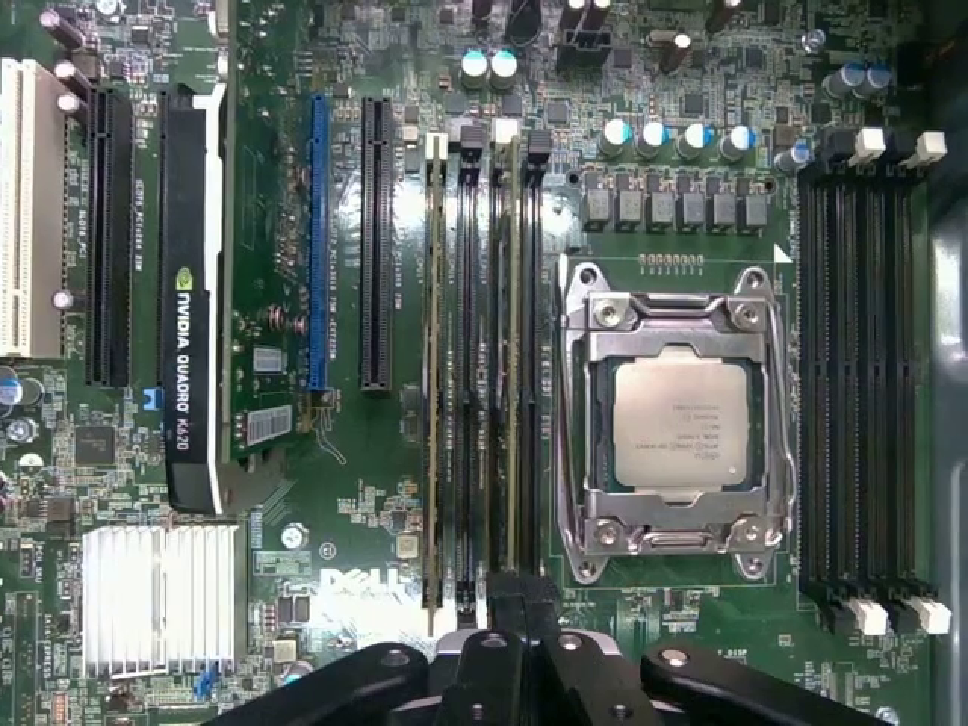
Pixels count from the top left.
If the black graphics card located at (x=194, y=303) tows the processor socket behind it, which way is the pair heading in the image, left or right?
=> Left
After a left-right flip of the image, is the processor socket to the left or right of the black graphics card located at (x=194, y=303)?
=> Left
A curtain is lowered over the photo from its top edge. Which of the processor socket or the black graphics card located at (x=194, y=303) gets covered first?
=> The black graphics card
